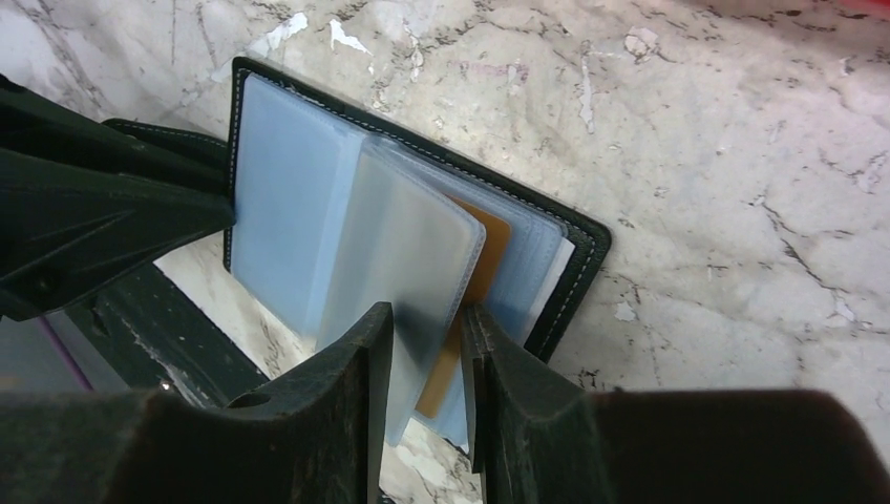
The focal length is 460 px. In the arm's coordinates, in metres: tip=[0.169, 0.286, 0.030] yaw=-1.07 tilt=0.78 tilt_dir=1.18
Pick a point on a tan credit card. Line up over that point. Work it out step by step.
Tan credit card: pixel (480, 282)
Where the gripper would land: (437, 304)
Gap right in the picture ≈ 0.014 m
Gap up in the picture ≈ 0.008 m
Picture right, in the arm's axes = (cos(yaw), sin(yaw)) = (cos(-1.07), sin(-1.07)) = (0.480, -0.877)
Picture up, in the arm's axes = (-sin(yaw), cos(yaw)) = (0.877, 0.480)
Move = gap right × picture right + gap up × picture up = 0.014 × (0.480, -0.877) + 0.008 × (0.877, 0.480) = (0.014, -0.008) m
Target = tip + move = (0.169, 0.286) + (0.014, -0.008) = (0.183, 0.278) m
Distance to move = √(0.014² + (-0.008)²) = 0.016 m
Already lined up (within 0.02 m)? 0.016 < 0.02, so yes
